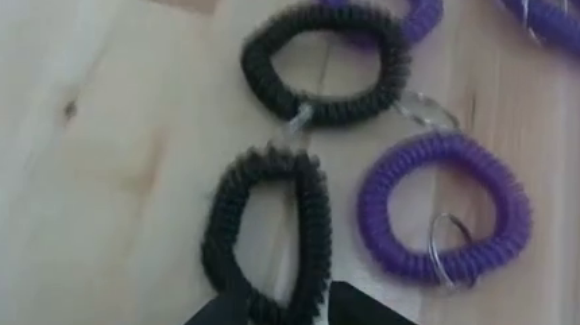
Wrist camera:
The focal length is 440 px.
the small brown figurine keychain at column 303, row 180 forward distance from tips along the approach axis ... Small brown figurine keychain not visible.
